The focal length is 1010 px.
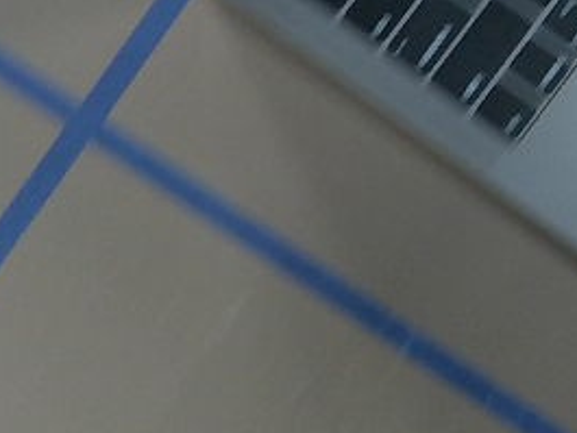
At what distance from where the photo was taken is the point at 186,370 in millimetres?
356

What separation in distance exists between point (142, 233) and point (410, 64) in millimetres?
112

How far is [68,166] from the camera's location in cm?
36.2

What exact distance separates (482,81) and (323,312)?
0.10 m

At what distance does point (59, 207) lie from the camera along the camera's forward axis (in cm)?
36.1

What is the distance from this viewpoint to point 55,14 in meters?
0.36

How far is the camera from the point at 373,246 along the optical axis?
0.35 meters

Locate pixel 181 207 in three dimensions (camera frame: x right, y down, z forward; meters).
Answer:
(-0.038, -0.003, 0.358)

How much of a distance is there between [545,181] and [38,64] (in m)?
0.18

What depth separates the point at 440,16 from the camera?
35.2cm

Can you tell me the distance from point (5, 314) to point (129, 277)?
4.6 centimetres

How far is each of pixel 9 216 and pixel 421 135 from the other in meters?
0.15

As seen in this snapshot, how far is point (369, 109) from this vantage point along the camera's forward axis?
1.172 ft

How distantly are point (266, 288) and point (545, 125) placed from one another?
0.368 feet

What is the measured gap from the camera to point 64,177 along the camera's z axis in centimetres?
36.2

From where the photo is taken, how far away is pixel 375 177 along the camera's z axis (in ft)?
1.16

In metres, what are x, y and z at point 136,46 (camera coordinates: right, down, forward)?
(-0.055, -0.061, 0.364)

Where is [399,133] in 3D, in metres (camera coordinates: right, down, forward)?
(0.039, -0.029, 0.356)
